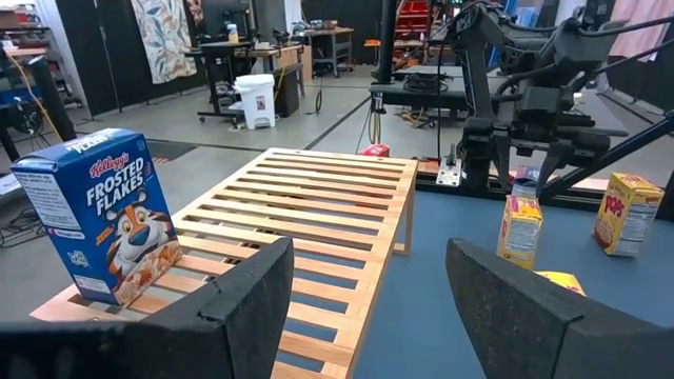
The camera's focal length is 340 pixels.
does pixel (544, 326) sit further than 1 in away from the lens Yes.
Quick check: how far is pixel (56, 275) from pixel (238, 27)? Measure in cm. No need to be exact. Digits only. 339
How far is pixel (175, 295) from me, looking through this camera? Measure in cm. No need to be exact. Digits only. 28
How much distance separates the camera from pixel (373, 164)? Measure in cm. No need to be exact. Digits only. 51
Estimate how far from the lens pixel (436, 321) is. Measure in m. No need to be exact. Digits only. 0.46
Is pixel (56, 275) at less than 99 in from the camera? Yes.
